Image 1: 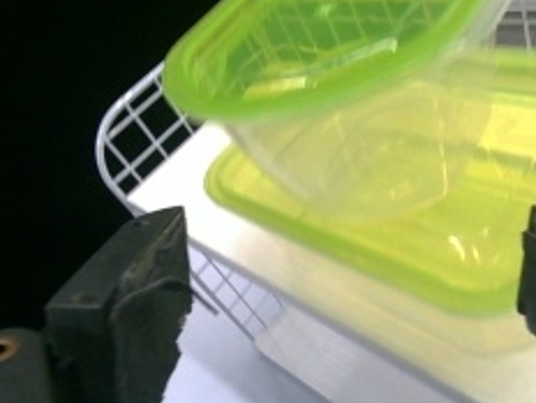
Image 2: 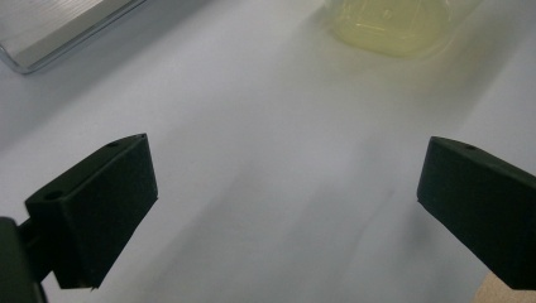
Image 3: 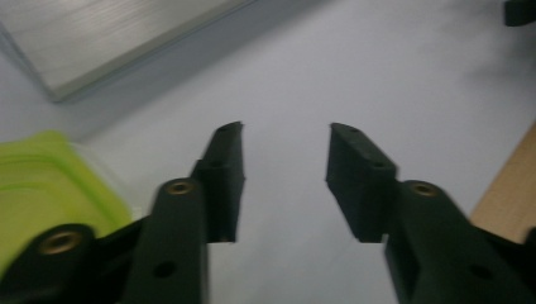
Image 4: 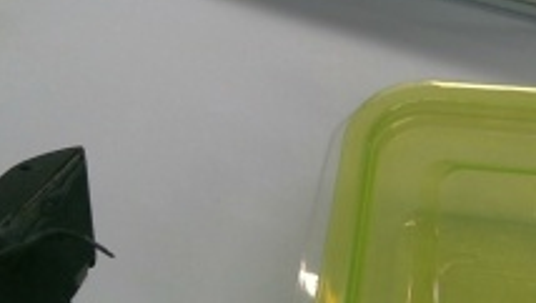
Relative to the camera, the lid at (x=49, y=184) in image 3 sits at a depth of 6.7 in.
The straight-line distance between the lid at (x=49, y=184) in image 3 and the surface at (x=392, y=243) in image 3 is 7.7 in.
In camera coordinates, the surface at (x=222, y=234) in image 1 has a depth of 10.6 in.
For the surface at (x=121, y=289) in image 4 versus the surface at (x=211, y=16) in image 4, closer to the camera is the surface at (x=121, y=289) in image 4.
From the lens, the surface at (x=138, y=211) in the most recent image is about 8.0 in away.
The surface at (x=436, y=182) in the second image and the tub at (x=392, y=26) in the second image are 4.9 in apart.
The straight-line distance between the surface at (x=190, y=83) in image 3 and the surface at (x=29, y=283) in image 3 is 7.2 in.
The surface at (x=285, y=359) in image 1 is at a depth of 16.5 in.
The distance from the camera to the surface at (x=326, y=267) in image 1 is 8.7 in.
